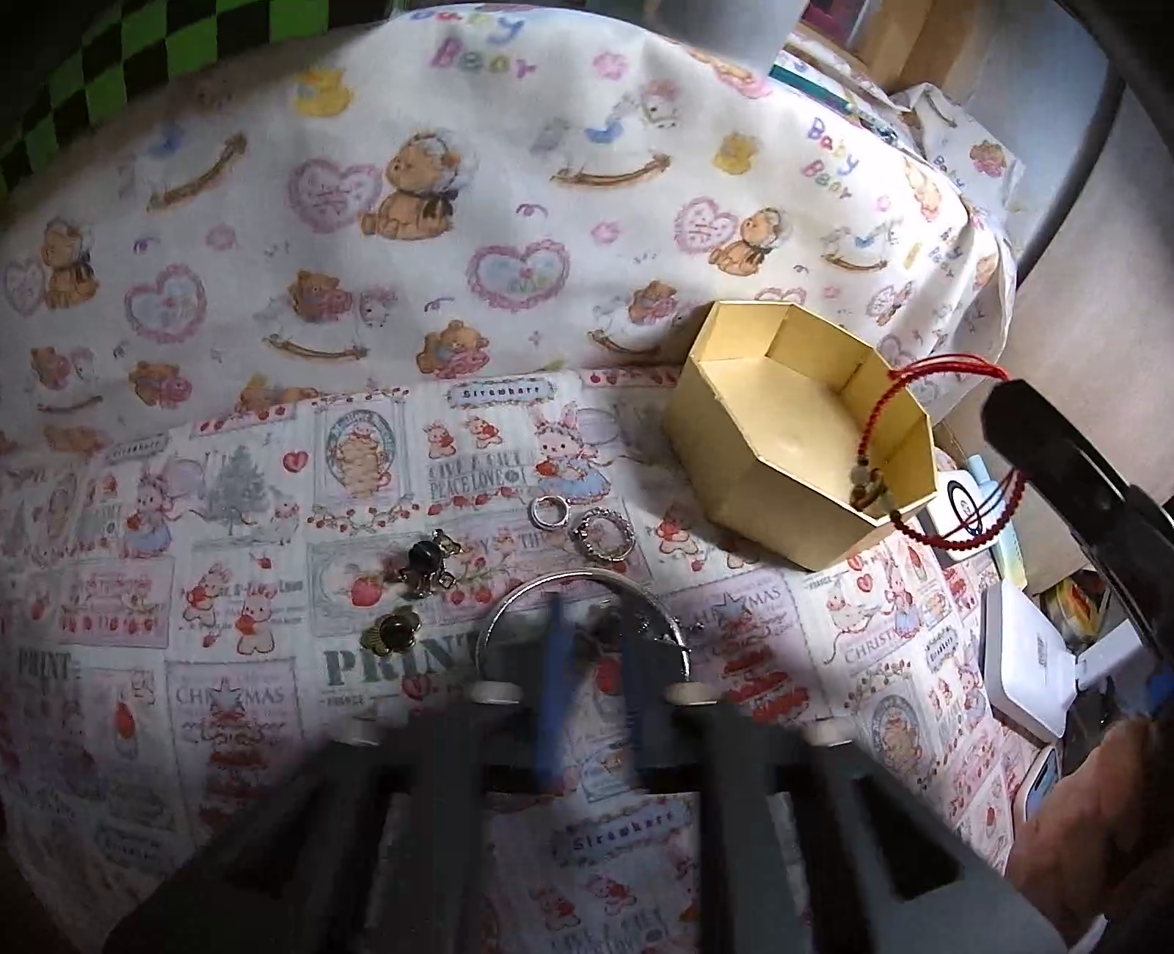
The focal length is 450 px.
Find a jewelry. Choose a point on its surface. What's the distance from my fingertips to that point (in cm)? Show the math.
Where the fingertips would meet: at (582, 607), depth ≈ 13.1 cm
Jewelry: at (593, 514), depth ≈ 16.2 cm
Forward = object depth - fingertip depth = 16.2 - 13.1 = 3.1 cm
Right of the fingertips ≈ 0.4 cm
Down from the fingertips ≈ -2.6 cm
Total distance = sqrt(forward^2 + right^2 + down^2) = sqrt(3.1^2 + 0.4^2 + (-2.6)^2) = 4.1 cm
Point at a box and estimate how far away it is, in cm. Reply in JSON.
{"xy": [776, 392], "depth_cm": 21.4}
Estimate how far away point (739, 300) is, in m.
0.19
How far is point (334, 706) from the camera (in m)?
0.11
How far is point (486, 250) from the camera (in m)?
0.13
